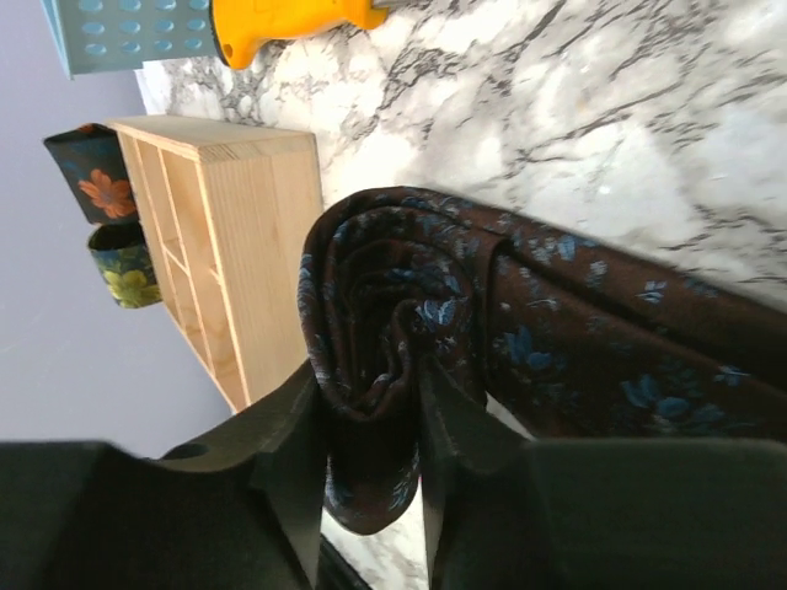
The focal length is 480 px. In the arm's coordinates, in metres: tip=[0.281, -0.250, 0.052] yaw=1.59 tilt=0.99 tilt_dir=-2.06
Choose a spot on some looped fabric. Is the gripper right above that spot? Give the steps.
Looped fabric: pixel (594, 341)
Going straight down, the gripper lands at: (375, 362)
Gap right in the image ≈ 0.052 m
Gap up in the image ≈ 0.022 m
Image right, in the arm's axes = (cos(yaw), sin(yaw)) = (cos(1.59), sin(1.59)) = (-0.019, 1.000)
Image up, in the arm's axes = (-sin(yaw), cos(yaw)) = (-1.000, -0.019)
Move = gap right × image right + gap up × image up = 0.052 × (-0.019, 1.000) + 0.022 × (-1.000, -0.019) = (-0.023, 0.052) m
New position = tip + move = (0.281, -0.250) + (-0.023, 0.052) = (0.258, -0.198) m
Distance to move = √((-0.023)² + 0.052²) = 0.057 m
Lined up (within 0.02 m)? 0.057 ≥ 0.02, so no
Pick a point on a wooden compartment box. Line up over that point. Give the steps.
Wooden compartment box: pixel (228, 193)
Going straight down, the gripper lands at: (375, 362)
Gap right in the image ≈ -0.103 m
Gap up in the image ≈ 0.034 m
Image right, in the arm's axes = (cos(yaw), sin(yaw)) = (cos(1.59), sin(1.59)) = (-0.019, 1.000)
Image up, in the arm's axes = (-sin(yaw), cos(yaw)) = (-1.000, -0.019)
Move = gap right × image right + gap up × image up = -0.103 × (-0.019, 1.000) + 0.034 × (-1.000, -0.019) = (-0.032, -0.104) m
New position = tip + move = (0.281, -0.250) + (-0.032, -0.104) = (0.249, -0.354) m
Distance to move = √((-0.032)² + (-0.104)²) = 0.109 m
Lined up to begin with (within 0.02 m)? 0.109 ≥ 0.02, so no
